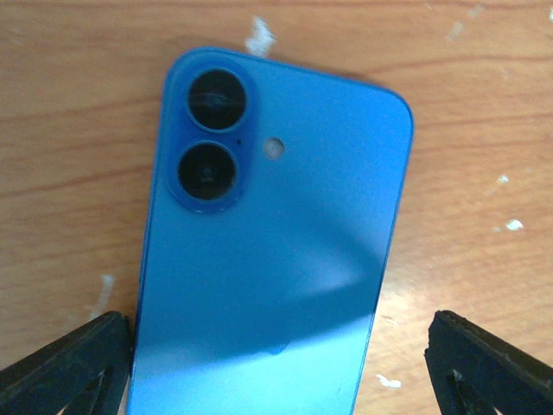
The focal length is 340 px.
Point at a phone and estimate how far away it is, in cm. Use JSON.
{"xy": [281, 159], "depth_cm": 9.1}
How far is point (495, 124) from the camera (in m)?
0.113
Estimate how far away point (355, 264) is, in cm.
10.1
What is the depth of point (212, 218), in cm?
8.9
